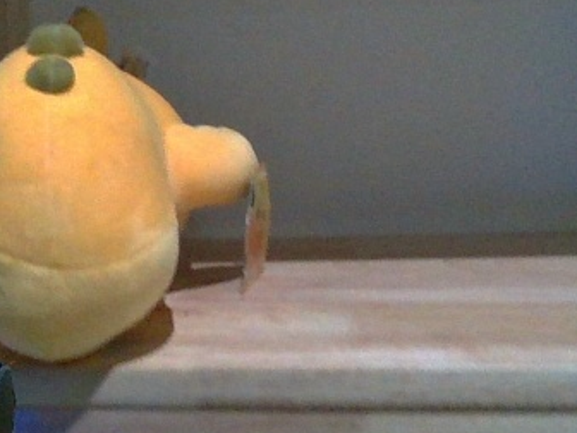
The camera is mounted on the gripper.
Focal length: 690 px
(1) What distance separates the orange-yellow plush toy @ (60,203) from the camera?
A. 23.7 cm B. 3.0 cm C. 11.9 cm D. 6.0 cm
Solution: A
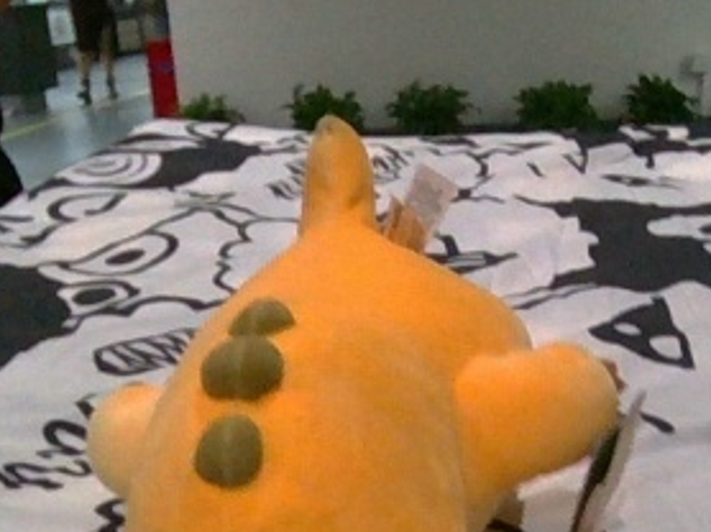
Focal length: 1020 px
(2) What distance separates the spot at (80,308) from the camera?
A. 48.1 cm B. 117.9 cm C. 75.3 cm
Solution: C
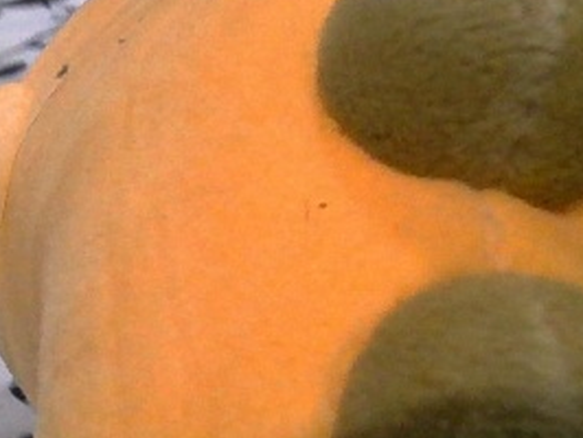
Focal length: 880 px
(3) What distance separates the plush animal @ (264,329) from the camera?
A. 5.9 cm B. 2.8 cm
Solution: A
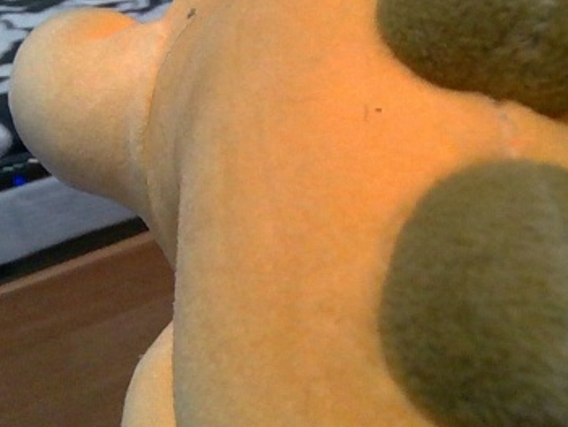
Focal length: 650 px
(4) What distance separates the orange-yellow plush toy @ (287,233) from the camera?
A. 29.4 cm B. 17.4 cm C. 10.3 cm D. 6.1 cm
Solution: D
